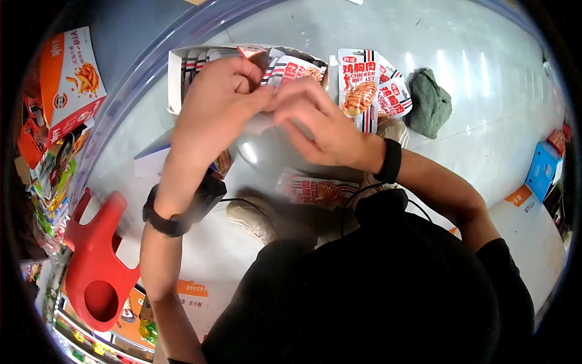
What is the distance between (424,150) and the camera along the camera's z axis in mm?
387

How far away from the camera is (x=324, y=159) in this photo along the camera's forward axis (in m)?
0.223

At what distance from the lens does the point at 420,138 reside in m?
0.378

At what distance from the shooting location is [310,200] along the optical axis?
18.19 inches

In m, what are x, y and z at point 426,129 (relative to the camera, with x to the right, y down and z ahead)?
(0.285, -0.114, 0.314)

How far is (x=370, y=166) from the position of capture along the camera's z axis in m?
0.234

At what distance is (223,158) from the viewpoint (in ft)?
1.234

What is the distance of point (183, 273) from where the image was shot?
2.714ft

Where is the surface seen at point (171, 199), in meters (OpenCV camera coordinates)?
(-0.110, 0.015, 0.142)

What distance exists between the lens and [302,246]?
0.459 m

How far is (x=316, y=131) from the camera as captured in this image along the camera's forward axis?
186mm
